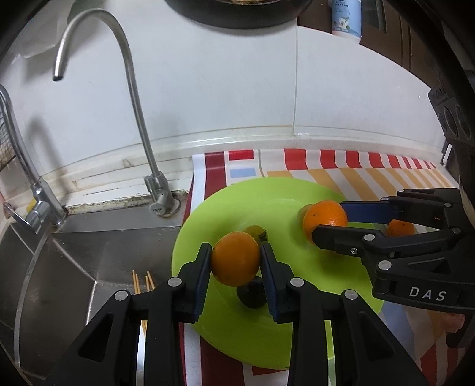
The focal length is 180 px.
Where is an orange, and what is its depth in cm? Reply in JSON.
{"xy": [236, 254], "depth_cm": 10.1}
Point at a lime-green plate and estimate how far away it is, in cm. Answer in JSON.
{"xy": [246, 334], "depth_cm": 11.1}
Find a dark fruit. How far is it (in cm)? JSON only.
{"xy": [251, 294], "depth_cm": 12.6}
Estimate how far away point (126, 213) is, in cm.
25.9
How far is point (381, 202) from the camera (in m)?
0.114
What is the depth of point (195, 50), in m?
0.192
